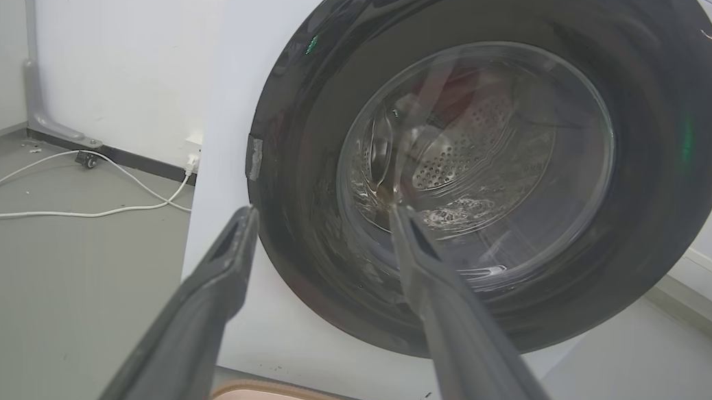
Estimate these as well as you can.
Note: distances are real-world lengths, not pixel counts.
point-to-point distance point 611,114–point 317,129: 296 mm.
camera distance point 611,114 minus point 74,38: -508 mm.
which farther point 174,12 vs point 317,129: Point 174,12.
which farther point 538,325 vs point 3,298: Point 3,298.
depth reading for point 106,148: 1028 mm.
